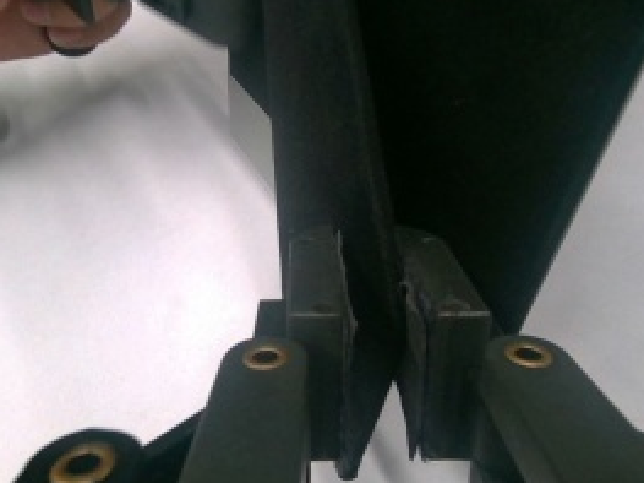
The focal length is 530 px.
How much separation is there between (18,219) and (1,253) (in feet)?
0.063

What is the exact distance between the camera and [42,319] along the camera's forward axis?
0.649 ft

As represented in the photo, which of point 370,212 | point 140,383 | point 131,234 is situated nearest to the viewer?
point 370,212

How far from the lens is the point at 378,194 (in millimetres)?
88

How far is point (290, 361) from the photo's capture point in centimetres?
6.6

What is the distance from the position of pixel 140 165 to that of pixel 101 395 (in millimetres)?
109

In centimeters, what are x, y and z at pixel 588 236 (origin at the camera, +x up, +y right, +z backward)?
(0.1, 7.6, -15.1)

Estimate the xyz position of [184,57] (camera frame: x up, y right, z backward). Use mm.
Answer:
(99, -74, -285)

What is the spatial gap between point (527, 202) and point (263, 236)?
0.116 m

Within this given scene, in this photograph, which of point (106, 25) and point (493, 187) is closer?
point (493, 187)

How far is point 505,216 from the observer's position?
90 millimetres

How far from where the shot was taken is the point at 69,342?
187 millimetres

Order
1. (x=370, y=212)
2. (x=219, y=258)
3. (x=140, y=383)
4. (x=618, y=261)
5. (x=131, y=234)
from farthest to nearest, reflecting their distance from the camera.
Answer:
(x=131, y=234) > (x=219, y=258) > (x=140, y=383) > (x=618, y=261) > (x=370, y=212)

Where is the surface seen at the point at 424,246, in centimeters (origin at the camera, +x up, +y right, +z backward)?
(-0.1, 1.8, -9.2)

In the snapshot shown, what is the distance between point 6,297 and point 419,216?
7.20 inches

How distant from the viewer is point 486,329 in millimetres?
71

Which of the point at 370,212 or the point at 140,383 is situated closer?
the point at 370,212

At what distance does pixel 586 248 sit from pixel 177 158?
0.166 m

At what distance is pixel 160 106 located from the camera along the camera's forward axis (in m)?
0.263

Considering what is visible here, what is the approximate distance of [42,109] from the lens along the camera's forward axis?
301 millimetres

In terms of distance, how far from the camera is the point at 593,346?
5.24 inches

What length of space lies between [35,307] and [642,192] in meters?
0.213

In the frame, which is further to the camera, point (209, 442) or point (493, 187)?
point (493, 187)
